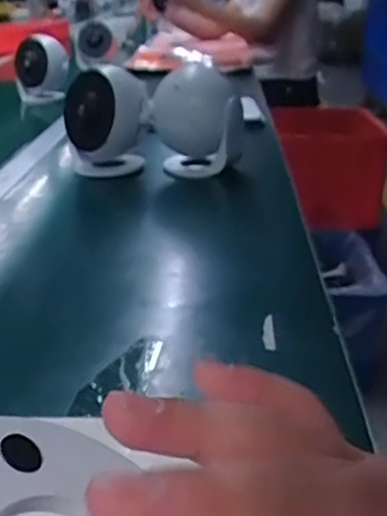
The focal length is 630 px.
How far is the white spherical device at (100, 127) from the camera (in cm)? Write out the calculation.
Edge pixels: (106, 64), (106, 178)
Real size ~ 14.4 cm
Size in pixels = 178 - 64 = 114 px
Depth = focal length * real size / size in pixels = 630 * 14.4 / 114 = 79.6 cm
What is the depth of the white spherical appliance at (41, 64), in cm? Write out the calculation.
Edge pixels: (41, 33), (41, 104)
Real size ~ 14.6 cm
Size in pixels = 104 - 33 = 71 px
Depth = focal length * real size / size in pixels = 630 * 14.6 / 71 = 129.5 cm
